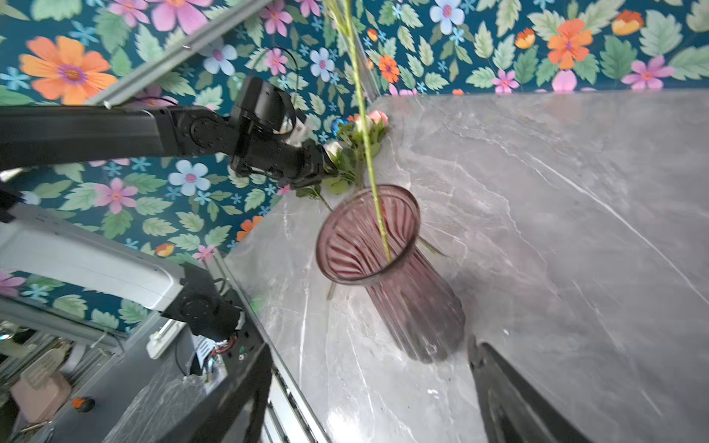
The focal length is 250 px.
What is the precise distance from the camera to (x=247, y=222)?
31.55 inches

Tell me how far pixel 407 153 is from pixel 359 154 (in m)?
0.141

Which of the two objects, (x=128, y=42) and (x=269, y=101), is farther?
(x=128, y=42)

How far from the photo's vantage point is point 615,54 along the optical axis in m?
0.434

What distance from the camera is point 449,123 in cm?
62.2

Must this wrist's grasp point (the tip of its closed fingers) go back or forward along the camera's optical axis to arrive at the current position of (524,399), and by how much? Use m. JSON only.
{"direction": "back", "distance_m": 0.030}

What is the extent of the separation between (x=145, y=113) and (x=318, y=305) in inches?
14.26

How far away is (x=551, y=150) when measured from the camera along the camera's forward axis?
442mm

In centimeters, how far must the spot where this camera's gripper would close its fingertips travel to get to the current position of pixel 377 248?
15.6

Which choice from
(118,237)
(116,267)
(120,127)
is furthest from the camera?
(118,237)

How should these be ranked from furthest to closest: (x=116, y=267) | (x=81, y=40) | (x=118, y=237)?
1. (x=118, y=237)
2. (x=81, y=40)
3. (x=116, y=267)

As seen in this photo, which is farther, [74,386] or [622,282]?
[74,386]

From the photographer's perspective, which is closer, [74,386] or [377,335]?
[377,335]

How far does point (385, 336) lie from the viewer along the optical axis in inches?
14.58

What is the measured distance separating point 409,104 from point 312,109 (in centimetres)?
32.2

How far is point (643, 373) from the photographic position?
24.1cm

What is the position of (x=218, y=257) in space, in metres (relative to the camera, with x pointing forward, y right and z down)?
(0.720, -0.428, 0.113)

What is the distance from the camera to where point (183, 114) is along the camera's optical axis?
1.030 feet

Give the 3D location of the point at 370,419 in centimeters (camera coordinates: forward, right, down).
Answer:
(31.5, 0.6, 24.2)

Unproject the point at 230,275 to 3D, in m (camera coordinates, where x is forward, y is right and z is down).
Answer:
(0.635, -0.346, 0.144)

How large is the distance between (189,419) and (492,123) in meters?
0.635

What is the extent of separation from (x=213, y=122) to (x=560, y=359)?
1.641 feet

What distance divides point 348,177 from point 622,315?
0.537 m

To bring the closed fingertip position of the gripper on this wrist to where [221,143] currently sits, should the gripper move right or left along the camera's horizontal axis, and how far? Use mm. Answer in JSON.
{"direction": "left", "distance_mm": 203}

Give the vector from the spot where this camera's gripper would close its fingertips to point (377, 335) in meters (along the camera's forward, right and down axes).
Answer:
(0.281, 0.017, 0.119)

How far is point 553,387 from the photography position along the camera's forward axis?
261mm

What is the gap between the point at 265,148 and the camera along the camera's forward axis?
39.5 centimetres
